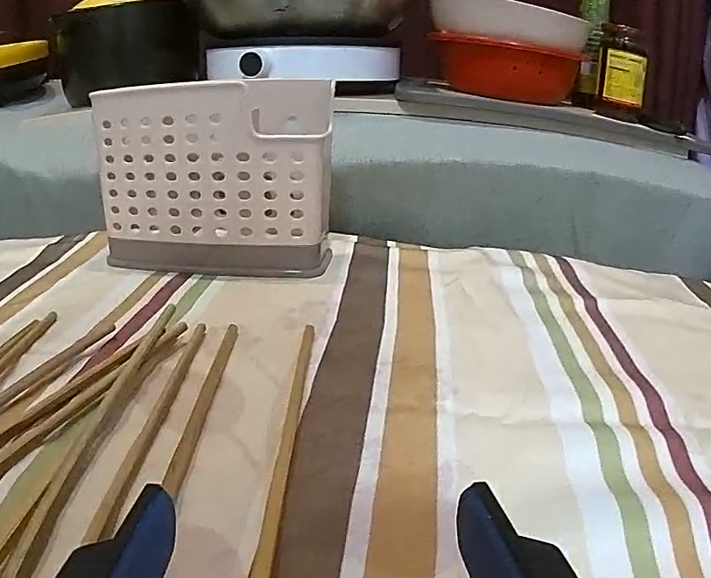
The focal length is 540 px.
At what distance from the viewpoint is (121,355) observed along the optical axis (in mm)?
277

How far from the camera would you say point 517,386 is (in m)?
0.276

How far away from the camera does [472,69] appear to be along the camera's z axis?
0.619 m

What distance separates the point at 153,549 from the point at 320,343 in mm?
223

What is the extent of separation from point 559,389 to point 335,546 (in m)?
0.160

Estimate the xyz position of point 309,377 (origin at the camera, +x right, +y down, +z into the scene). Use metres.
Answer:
(-0.024, 0.046, 0.277)

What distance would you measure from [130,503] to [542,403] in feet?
0.667

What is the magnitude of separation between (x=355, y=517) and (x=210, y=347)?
0.493 feet

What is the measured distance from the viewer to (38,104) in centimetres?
73.8

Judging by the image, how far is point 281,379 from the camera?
274 mm

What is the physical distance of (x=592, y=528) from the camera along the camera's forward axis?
7.20 inches

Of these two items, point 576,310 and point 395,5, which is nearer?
point 576,310

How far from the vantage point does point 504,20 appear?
21.96 inches

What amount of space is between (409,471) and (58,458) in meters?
0.155

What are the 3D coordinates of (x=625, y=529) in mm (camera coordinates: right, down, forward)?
(111, 92, 181)

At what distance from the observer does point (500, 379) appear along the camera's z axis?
284 mm

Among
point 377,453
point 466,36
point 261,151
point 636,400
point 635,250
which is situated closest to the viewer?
point 377,453

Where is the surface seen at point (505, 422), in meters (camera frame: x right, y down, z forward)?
(0.073, 0.063, 0.247)

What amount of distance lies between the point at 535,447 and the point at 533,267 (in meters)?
0.248

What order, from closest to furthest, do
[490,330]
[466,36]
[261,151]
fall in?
[490,330] → [261,151] → [466,36]

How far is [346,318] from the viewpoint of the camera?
0.344 metres

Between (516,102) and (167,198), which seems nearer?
(167,198)

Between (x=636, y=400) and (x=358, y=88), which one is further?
(x=358, y=88)
